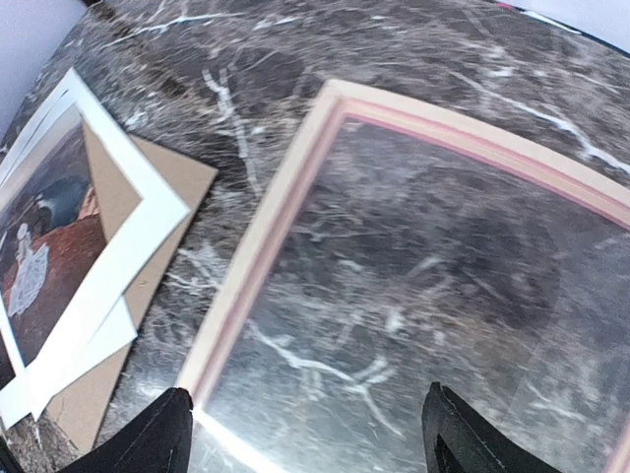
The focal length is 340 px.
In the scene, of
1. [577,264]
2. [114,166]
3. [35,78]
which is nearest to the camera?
[577,264]

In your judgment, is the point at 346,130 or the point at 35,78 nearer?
the point at 346,130

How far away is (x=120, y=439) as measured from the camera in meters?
0.06

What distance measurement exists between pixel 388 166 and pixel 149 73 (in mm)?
300

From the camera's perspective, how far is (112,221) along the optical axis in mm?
281

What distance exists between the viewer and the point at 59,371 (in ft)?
0.85

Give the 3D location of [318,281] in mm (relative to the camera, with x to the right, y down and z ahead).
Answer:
(8, 30, 225)

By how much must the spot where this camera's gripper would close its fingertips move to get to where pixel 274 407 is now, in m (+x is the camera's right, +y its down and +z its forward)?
(-0.022, 0.064, 0.115)

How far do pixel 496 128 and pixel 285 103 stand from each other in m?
0.17

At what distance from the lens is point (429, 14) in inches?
10.31

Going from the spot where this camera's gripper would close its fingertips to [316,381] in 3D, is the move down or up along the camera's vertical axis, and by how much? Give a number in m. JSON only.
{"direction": "down", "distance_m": 0.043}

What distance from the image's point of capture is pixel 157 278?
0.25 metres

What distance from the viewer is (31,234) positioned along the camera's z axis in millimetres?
321

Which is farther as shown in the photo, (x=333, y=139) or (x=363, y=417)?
(x=333, y=139)

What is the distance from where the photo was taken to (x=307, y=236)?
0.23 meters

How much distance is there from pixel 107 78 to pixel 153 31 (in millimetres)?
88

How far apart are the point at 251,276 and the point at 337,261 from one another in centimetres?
5.9

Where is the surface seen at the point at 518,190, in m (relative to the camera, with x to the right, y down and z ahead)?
(0.150, -0.033, 0.204)

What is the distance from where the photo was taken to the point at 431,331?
19.8 centimetres

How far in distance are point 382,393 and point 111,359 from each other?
0.729 ft

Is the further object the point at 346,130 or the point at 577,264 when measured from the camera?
the point at 346,130

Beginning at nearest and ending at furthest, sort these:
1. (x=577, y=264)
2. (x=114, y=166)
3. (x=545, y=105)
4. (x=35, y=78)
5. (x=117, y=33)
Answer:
(x=577, y=264), (x=545, y=105), (x=114, y=166), (x=117, y=33), (x=35, y=78)

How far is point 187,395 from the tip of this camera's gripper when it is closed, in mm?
38

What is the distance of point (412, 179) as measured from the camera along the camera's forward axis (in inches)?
8.90

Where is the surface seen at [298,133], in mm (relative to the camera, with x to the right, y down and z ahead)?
(-6, -82, 259)

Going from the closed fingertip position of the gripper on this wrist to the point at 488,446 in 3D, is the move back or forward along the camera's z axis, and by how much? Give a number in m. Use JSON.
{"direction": "back", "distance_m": 0.037}

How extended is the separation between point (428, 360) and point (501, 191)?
0.12m
